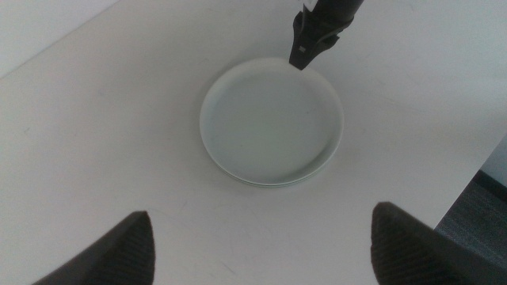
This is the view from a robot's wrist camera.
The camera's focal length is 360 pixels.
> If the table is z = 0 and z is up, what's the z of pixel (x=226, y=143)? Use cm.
0.0
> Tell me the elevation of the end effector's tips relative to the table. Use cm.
31.1
